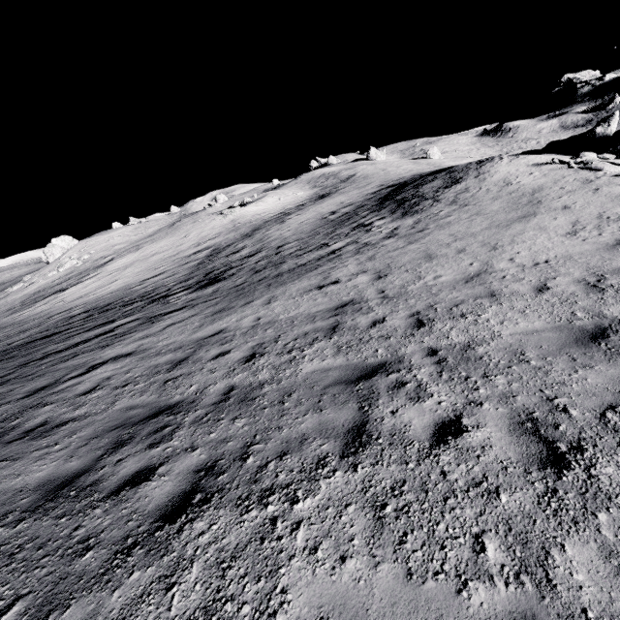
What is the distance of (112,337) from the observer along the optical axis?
12.3 meters

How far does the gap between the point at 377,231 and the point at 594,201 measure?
30.1 ft

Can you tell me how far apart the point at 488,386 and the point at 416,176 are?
32.1 meters

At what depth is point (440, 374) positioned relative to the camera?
5270 mm

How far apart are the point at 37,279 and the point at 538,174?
176ft

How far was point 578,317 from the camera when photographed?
628 cm

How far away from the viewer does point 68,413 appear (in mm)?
6820

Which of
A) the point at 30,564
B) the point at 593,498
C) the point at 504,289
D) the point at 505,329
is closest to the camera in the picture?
the point at 593,498

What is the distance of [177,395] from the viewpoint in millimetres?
6555

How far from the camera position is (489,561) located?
97.7 inches

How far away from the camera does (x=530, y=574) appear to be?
2.36 m

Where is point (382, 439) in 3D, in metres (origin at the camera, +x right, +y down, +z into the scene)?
(0.93, 1.66, 3.97)

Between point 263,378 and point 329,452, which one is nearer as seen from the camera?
point 329,452

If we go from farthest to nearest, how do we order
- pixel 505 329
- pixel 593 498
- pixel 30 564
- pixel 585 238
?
pixel 585 238
pixel 505 329
pixel 30 564
pixel 593 498

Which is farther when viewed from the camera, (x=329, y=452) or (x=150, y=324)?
(x=150, y=324)

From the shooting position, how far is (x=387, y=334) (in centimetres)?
718

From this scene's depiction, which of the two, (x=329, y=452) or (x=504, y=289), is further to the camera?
(x=504, y=289)

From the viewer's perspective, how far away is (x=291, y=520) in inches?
121

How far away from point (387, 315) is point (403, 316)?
449 millimetres

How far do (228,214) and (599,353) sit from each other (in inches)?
1630

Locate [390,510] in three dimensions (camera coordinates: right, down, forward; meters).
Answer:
(0.79, 1.95, 3.03)

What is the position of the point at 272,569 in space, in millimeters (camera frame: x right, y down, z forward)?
(-320, 2220, 2656)

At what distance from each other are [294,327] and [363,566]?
6.46 m
